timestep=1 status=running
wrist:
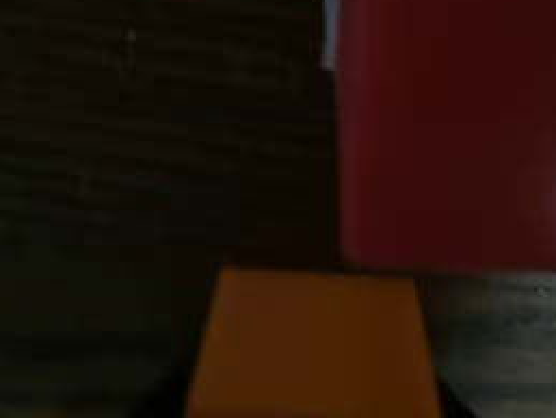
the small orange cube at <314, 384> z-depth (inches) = 3
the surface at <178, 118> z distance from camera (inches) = 3
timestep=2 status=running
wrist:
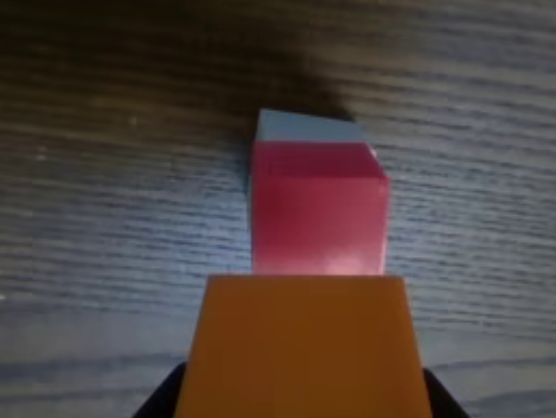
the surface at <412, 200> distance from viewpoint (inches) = 7
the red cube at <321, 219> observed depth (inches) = 5
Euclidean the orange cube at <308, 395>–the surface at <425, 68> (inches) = 5
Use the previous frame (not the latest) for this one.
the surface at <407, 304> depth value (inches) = 3
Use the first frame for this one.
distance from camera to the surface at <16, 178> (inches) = 4
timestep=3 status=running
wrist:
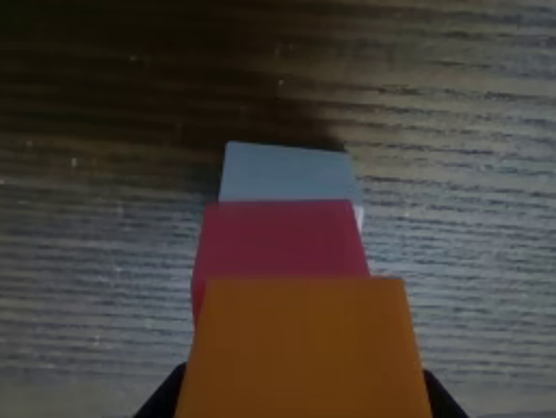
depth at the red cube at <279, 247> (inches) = 4
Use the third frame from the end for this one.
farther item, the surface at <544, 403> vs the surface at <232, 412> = surface at <544, 403>
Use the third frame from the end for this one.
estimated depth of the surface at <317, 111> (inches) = 3
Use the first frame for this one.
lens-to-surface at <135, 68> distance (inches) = 3
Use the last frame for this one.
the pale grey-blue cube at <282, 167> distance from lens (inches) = 5
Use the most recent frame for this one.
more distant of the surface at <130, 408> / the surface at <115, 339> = surface at <115, 339>
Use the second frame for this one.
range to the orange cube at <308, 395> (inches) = 3
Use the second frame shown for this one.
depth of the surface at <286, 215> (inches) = 5
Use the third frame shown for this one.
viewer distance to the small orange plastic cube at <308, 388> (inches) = 3
